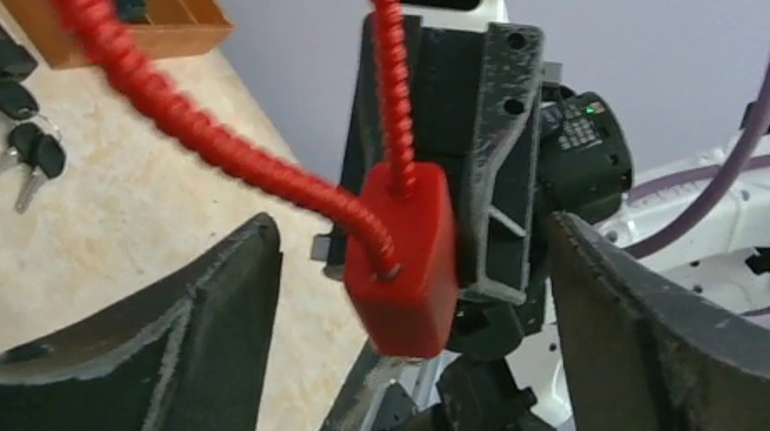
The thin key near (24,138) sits 36.0 cm from the gripper's fingertips.
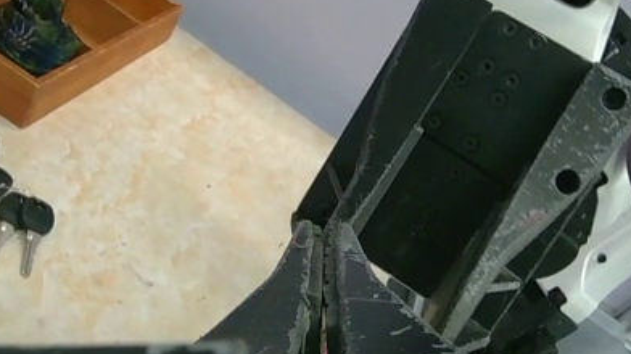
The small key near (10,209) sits 37.5 cm from the gripper's fingertips.
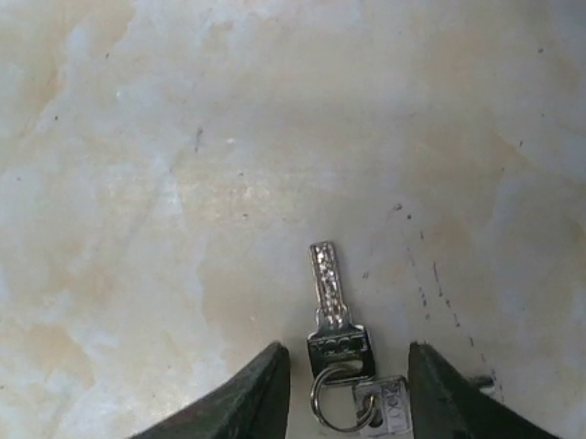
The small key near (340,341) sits 0.4 cm from the gripper's fingertips.
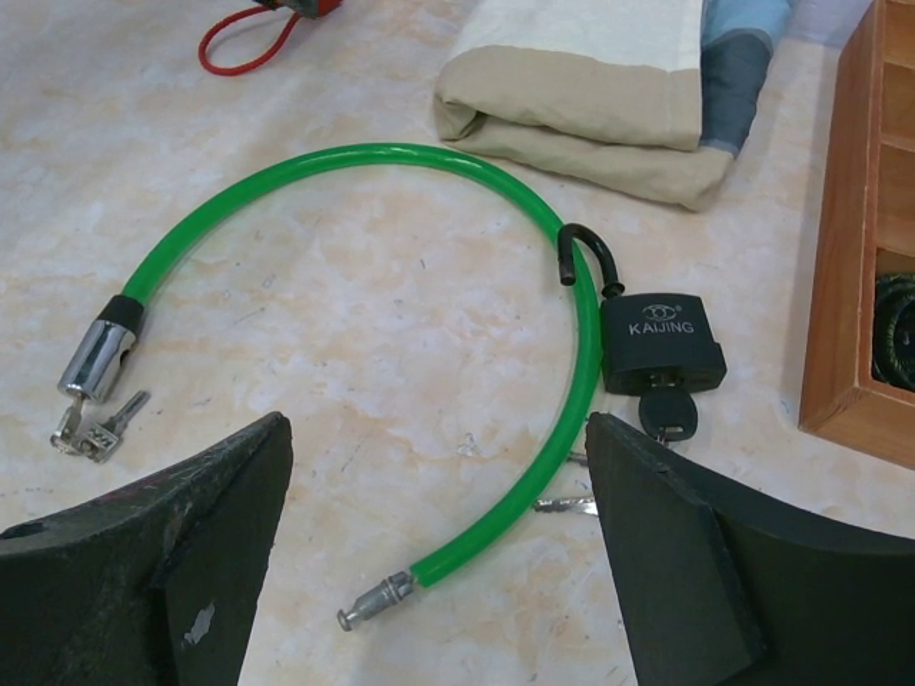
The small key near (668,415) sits 15.5 cm from the gripper's fingertips.
